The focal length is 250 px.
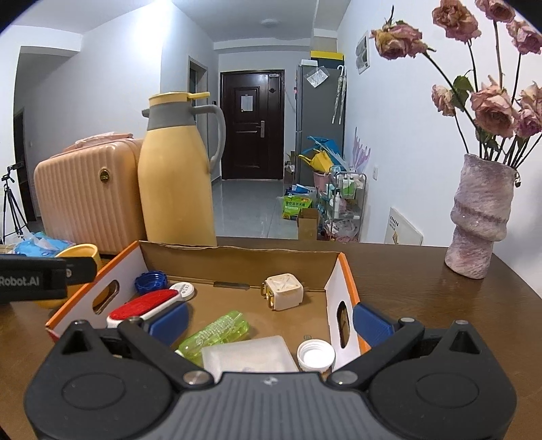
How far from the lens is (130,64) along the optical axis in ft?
6.354

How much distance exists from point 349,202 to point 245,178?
3049 millimetres

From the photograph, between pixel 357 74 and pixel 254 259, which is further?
pixel 357 74

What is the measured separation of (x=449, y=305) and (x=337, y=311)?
21.9 centimetres

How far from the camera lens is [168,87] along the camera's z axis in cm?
228.8

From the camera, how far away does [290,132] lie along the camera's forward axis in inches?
162.99

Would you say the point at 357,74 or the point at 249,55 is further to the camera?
the point at 249,55

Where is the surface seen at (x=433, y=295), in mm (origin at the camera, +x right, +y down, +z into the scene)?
(277, 88, 362)

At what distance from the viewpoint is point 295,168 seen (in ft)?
9.717

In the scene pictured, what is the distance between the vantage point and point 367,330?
0.115 metres

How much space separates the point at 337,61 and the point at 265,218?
83.66 inches

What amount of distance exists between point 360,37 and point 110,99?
272.8 centimetres

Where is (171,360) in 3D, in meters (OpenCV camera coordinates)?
(-0.028, 0.033, 0.061)

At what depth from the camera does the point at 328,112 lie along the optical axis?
2.550 meters

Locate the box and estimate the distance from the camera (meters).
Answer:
(237, 262), 0.376 meters

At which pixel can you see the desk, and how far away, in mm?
(423, 298), 359 mm

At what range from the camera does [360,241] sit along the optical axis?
2.015 meters

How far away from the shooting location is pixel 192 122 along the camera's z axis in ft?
1.291
